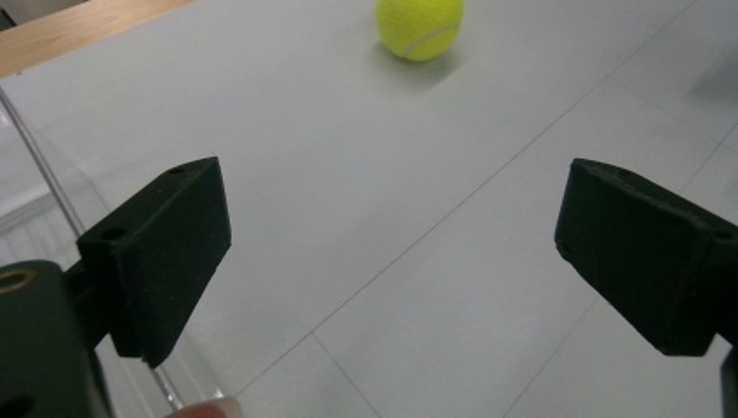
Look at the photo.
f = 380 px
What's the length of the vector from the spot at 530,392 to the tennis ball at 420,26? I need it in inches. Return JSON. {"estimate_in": 9}
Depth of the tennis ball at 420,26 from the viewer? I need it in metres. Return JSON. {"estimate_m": 0.26}
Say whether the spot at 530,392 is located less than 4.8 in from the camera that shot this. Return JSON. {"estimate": false}
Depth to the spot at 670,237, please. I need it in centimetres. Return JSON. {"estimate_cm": 7}
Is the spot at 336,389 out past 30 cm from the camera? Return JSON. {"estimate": false}
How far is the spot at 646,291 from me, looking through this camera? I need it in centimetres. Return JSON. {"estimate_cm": 7}
